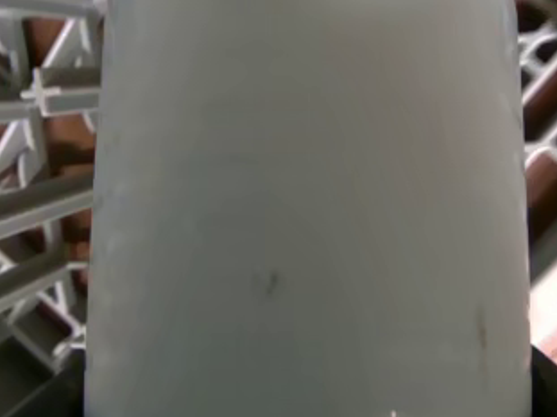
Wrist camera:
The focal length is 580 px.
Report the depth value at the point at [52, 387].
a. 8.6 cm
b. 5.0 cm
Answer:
a
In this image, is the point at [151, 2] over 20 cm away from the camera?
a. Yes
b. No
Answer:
b
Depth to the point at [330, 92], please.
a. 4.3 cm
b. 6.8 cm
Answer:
b
